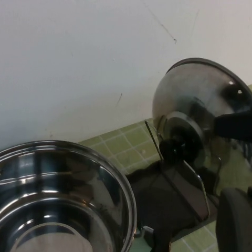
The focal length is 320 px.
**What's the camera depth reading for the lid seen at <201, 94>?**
429 mm.

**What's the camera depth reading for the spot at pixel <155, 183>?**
608 mm.

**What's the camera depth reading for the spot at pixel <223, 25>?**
637 mm.

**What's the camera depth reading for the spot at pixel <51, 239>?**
498 mm.

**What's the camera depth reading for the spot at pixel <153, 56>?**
592 mm.

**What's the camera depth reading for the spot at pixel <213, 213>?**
563 mm.

